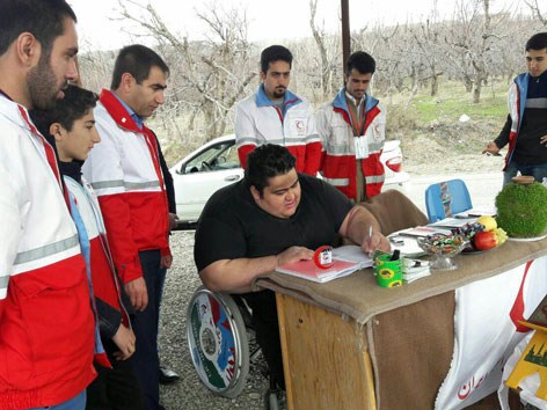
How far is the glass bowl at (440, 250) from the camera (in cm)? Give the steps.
Edges: (418, 242), (468, 242)
Real size: about 20.0 cm
Apparent size = 468 - 418 = 50 px
Focal length: about 520 px
Depth = focal length * real size / apparent size = 520 * 20.0 / 50 = 208.0 cm
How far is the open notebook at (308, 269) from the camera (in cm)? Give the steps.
Edges: (275, 270), (372, 260)
Real size: about 38.3 cm
Apparent size = sqrt((372 - 275)^2 + (270 - 260)^2) = 98 px
Depth = focal length * real size / apparent size = 520 * 38.3 / 98 = 203.2 cm
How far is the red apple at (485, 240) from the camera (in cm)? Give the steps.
Edges: (472, 240), (497, 240)
Real size: about 10.4 cm
Apparent size = 497 - 472 = 25 px
Depth = focal length * real size / apparent size = 520 * 10.4 / 25 = 216.3 cm
